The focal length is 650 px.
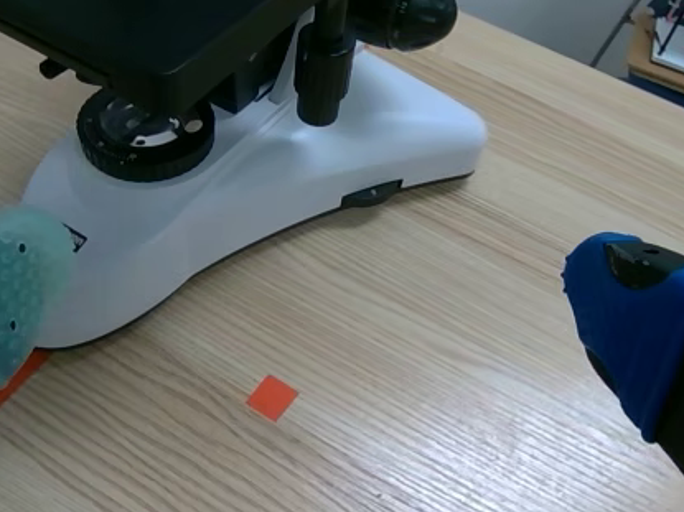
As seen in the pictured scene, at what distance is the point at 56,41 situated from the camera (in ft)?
0.645

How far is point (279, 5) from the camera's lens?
0.224 metres

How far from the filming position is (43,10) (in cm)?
19.9

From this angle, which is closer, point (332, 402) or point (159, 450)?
point (159, 450)

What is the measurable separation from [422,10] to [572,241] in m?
0.189

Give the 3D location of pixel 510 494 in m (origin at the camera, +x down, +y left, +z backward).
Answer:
(0.118, -0.083, -0.316)

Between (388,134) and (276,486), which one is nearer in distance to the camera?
(276,486)

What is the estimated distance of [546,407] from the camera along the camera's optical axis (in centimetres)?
34.6

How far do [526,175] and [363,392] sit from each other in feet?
0.683

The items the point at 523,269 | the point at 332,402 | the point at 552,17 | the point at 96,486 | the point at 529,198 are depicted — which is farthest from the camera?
the point at 552,17

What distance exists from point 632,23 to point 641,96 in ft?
2.664

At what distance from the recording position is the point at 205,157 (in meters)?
0.321

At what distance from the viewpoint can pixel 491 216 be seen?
42.4cm

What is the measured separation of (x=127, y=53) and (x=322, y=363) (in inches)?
7.94

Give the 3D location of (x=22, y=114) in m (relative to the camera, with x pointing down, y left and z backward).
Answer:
(-0.093, 0.209, -0.426)

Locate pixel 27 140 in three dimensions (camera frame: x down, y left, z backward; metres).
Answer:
(-0.073, 0.199, -0.412)

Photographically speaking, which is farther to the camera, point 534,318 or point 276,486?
point 534,318

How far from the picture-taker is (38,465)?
29.9 centimetres

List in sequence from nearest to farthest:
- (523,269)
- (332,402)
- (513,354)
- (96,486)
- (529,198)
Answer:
1. (96,486)
2. (332,402)
3. (513,354)
4. (523,269)
5. (529,198)

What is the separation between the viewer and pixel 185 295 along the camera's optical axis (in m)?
0.360

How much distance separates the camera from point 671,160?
47.9 cm

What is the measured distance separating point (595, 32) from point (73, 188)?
144.7 centimetres

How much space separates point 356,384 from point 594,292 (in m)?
0.242
